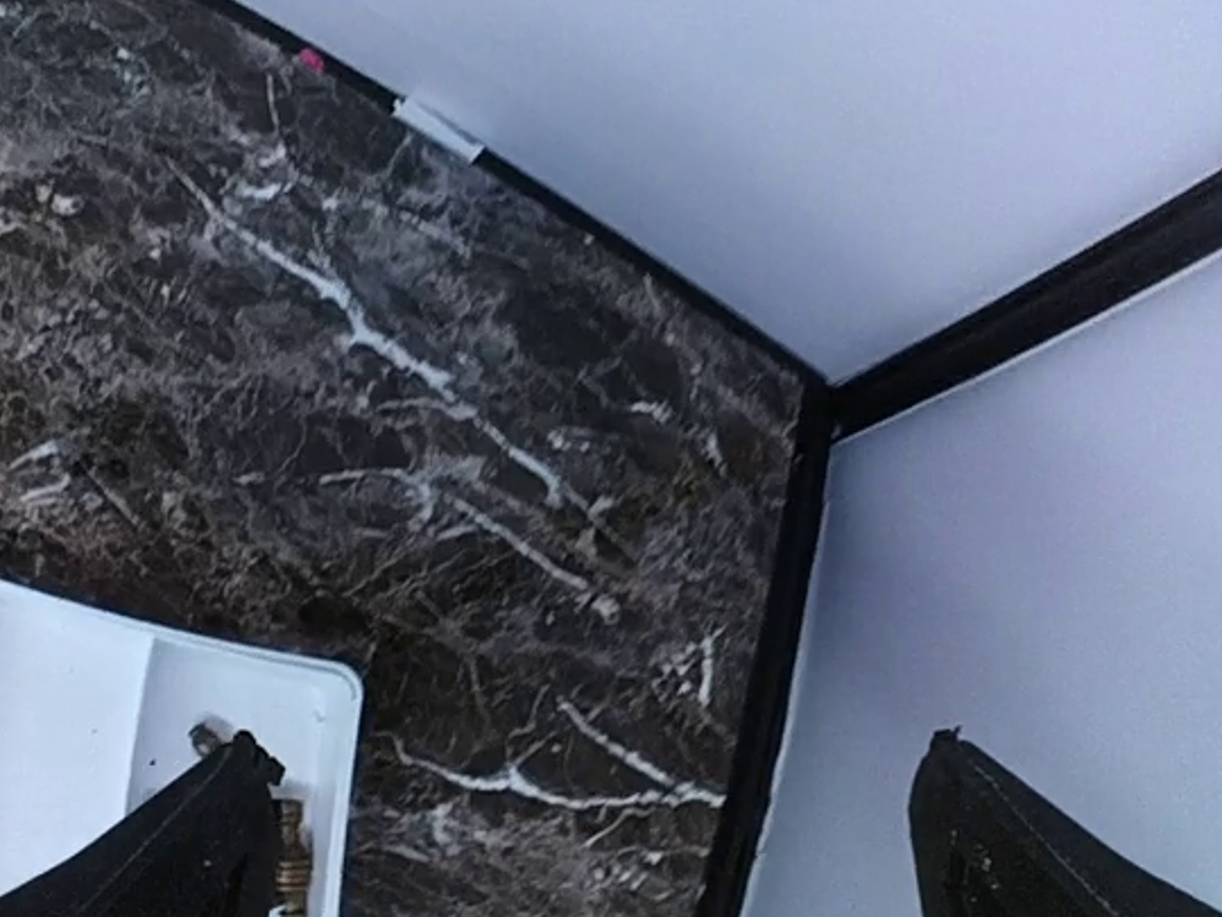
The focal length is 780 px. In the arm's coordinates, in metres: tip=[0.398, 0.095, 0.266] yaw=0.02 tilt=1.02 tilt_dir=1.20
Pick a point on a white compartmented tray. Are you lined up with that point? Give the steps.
White compartmented tray: at (41, 709)
Going straight down, the gripper lands at: (288, 757)
Error right in the image ≈ -0.106 m
Error up in the image ≈ 0.003 m
Image right, in the arm's axes = (cos(yaw), sin(yaw)) = (cos(0.02), sin(0.02)) = (1.000, 0.020)
Image up, in the arm's axes = (-sin(yaw), cos(yaw)) = (-0.020, 1.000)
Move = error right × image right + error up × image up = -0.106 × (1.000, 0.020) + 0.003 × (-0.020, 1.000) = (-0.106, 0.001) m
Goal = tip + move = (0.398, 0.095) + (-0.106, 0.001) = (0.292, 0.096) m
Length of the move = √((-0.106)² + 0.001²) = 0.106 m
Lined up (within 0.02 m)? 0.106 ≥ 0.02, so no
